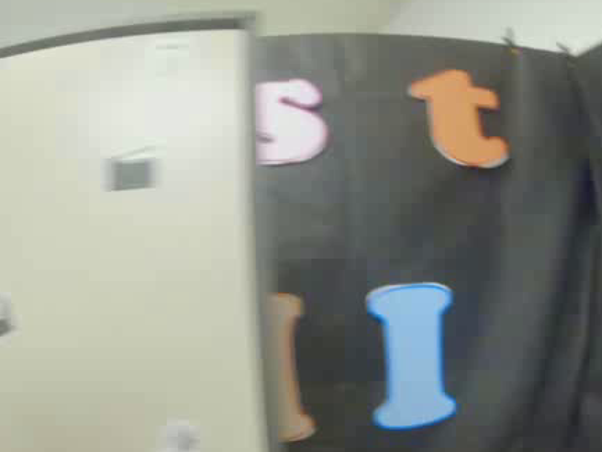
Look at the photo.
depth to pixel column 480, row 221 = 34.3 inches.
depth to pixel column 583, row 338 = 30.1 inches.
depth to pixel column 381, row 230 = 33.7 inches.
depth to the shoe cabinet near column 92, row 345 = 12.7 inches.
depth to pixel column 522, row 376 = 30.2 inches.
